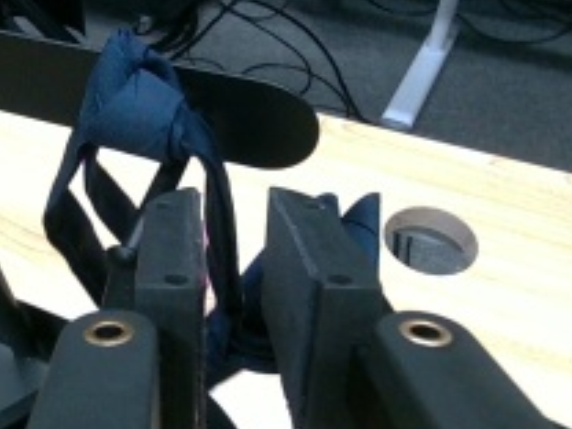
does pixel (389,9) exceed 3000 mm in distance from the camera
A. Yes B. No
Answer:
B. No
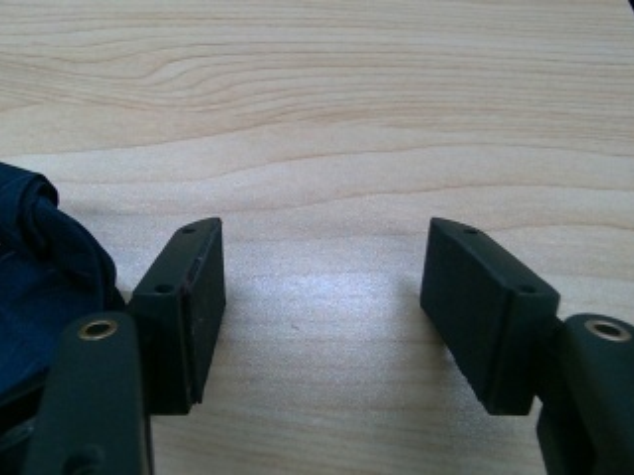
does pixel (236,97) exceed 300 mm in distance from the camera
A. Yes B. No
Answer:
B. No
